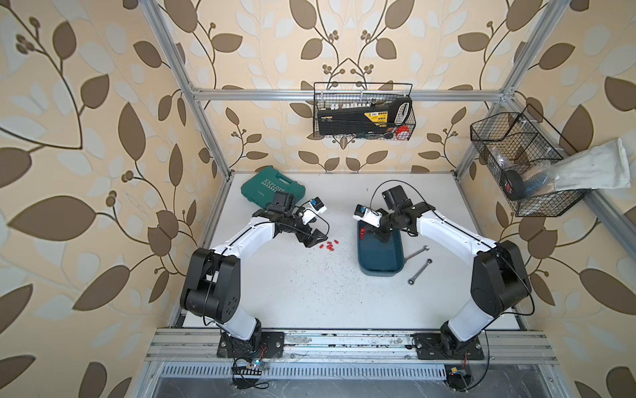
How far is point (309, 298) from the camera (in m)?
0.851
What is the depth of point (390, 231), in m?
0.777
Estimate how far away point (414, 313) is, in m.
0.830
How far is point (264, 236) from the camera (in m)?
0.602
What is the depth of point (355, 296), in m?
0.857
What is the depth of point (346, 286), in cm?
87.5
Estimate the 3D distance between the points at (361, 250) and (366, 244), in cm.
3.2
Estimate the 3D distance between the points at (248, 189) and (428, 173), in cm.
89.4
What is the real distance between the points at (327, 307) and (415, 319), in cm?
29.9
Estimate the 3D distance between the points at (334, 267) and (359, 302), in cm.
15.3
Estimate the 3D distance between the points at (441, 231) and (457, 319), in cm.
24.7
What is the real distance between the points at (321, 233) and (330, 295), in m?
0.241
